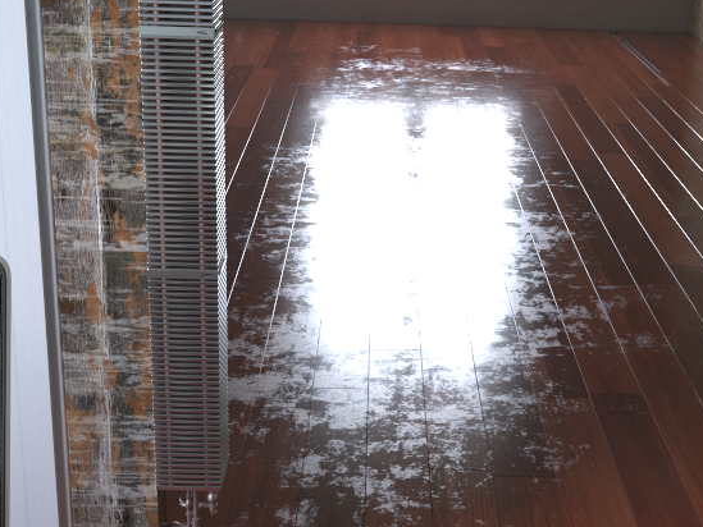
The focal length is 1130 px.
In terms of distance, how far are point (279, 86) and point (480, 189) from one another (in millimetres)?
2005

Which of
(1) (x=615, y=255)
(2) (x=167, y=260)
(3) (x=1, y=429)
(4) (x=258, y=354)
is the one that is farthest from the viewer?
(1) (x=615, y=255)

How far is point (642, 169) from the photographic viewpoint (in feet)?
16.0

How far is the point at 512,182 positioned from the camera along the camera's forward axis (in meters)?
4.66

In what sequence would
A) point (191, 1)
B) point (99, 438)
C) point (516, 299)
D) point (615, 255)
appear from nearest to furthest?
point (191, 1), point (99, 438), point (516, 299), point (615, 255)

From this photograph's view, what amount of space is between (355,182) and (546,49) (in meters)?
3.28

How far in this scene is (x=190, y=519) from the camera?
81.0 inches

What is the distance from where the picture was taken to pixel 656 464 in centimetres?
264

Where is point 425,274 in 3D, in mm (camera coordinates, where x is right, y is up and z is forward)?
(243, -34, 3705)

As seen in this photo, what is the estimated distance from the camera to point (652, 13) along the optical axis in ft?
26.7

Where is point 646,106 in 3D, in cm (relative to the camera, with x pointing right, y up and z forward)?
(158, 84, 596)

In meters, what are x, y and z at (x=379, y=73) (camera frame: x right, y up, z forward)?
(0.16, 1.11, 6.57)

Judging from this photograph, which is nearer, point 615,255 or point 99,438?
point 99,438

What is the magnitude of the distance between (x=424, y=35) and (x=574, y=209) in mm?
3727

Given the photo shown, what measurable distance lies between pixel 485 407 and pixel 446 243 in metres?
1.17

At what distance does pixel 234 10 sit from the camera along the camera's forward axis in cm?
824

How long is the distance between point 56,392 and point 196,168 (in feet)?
1.61

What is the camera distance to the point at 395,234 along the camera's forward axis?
4.05 m

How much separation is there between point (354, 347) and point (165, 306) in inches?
53.8

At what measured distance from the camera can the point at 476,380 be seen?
3.02 m

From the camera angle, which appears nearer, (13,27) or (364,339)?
(13,27)

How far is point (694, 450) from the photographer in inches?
106

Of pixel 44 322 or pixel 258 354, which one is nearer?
pixel 44 322
